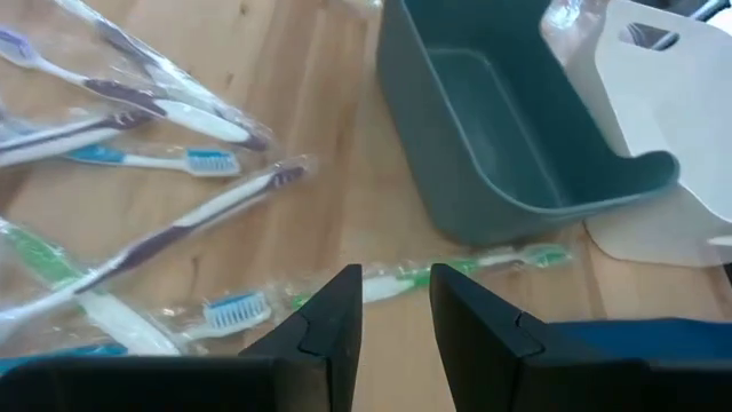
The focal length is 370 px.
### Quick one: gripper-relative move to the teal tray seen at (502, 126), all three components (cm)? Positive means right and down and forward.
[10.0, -1.5, 21.6]

### Find the left/right offset of the green toothbrush seen at (502, 260) relative to the tips of the gripper. (in cm) Count right as positive.
7.8

### what depth is the green toothbrush seen at (502, 260) at
(in cm)
24.4

